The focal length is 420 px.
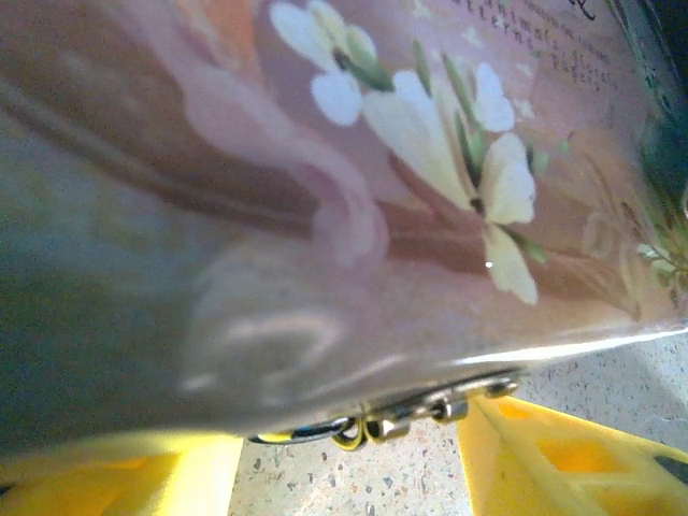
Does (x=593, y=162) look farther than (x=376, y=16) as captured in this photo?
Yes

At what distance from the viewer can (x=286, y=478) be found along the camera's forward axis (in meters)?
0.11

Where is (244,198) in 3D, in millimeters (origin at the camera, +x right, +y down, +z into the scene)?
(-8, -5, 33)

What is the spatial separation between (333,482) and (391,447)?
0.077 feet

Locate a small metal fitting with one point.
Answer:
[376,425]

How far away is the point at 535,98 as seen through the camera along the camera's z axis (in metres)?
0.06

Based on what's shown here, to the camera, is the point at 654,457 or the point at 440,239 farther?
the point at 654,457

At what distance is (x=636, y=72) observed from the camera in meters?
0.10

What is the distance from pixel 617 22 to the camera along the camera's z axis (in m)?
0.10

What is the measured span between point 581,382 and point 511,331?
20.5 cm

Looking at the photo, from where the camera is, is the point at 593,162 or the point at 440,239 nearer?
the point at 440,239

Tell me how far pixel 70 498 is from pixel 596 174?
0.09m

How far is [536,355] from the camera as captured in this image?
1.72 inches

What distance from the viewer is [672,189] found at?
90 millimetres

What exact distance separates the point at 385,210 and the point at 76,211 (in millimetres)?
23

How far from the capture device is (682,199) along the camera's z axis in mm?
93

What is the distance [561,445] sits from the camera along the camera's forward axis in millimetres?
69

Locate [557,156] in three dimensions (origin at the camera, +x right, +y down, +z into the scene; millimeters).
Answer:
(31, -15, 60)
